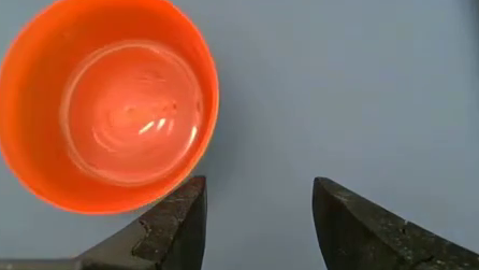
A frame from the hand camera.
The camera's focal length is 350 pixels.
Query: Is the round orange-red bowl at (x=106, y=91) on the left or right of the gripper as seen in the photo?
Options: left | right
Result: left
Query: Would the gripper still be short of the round orange-red bowl after advancing 7 centimeters in the direction it points?
Options: Yes | No
Result: Yes
